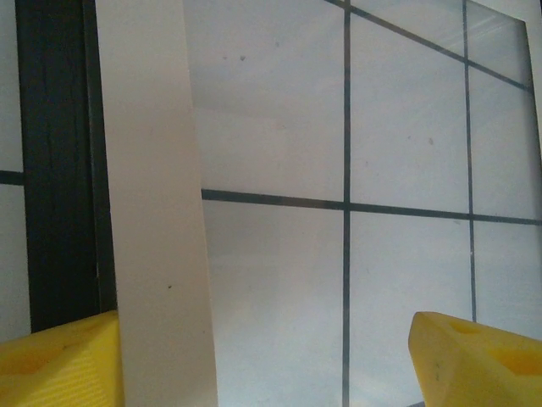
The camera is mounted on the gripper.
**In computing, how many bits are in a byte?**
Eight bits

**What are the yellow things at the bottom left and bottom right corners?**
They look like the fingers of the gripper that the camera is mounted on.

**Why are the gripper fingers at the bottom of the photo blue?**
They aren't blue; the gripper fingers are yellow.

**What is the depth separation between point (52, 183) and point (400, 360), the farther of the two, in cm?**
6.9

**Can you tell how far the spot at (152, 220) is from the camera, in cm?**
8.6

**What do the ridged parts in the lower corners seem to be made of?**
They seem to be made of plastic, possibly 3D printed.

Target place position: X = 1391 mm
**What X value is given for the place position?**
1391 mm

